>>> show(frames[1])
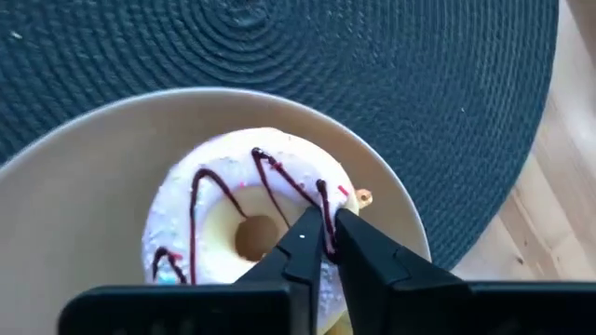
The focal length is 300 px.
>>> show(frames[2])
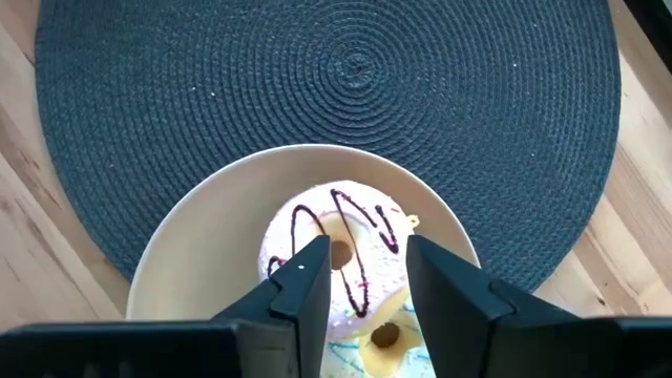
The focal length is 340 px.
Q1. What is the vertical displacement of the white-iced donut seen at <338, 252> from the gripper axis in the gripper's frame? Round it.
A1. down: 4cm

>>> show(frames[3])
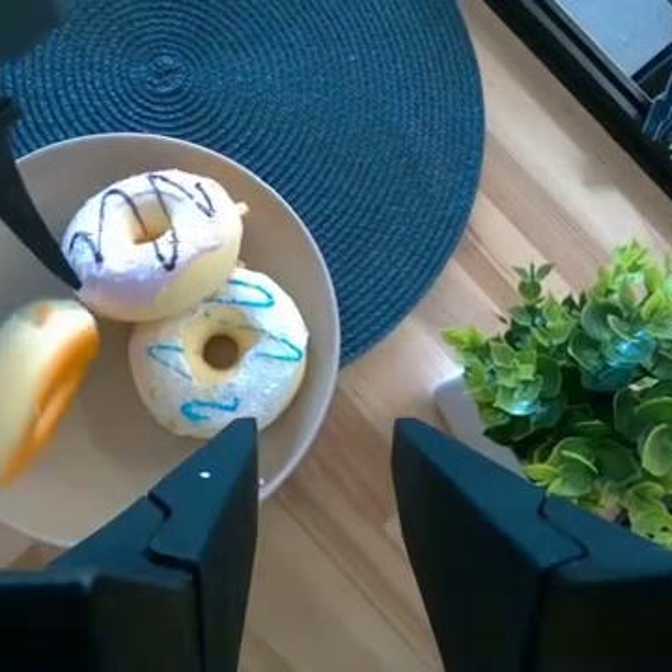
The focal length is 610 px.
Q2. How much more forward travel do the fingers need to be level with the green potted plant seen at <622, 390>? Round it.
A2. 9cm

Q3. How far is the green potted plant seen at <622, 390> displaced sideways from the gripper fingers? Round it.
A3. right: 11cm

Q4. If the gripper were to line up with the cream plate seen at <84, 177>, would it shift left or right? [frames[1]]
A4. left

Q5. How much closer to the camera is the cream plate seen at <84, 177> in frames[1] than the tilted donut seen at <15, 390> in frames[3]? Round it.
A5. 9cm

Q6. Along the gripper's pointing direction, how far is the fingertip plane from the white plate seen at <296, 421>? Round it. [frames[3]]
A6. 16cm

